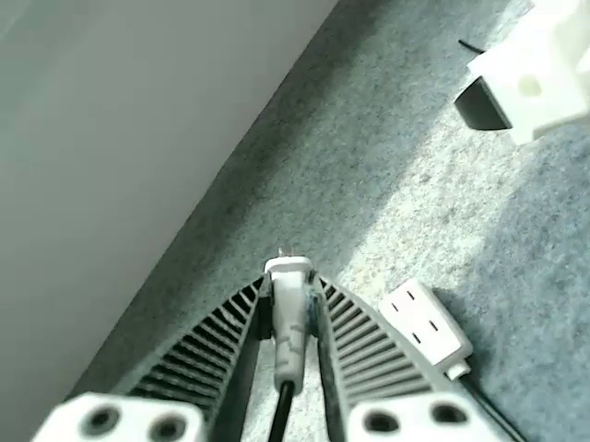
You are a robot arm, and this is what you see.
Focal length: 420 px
- lens-to-white outlet socket @ (426, 322) distance: 23.4 centimeters
- extra camera distance the spot at pixel (214, 288) compared to the spot at pixel (428, 296): 15.6 centimeters
- viewer distance to the spot at pixel (300, 34): 51.1 centimeters
- further back: the white two-prong plug @ (288, 298) or the spot at pixel (103, 125): the spot at pixel (103, 125)
- depth reading for the spot at pixel (102, 276): 45.8 centimeters
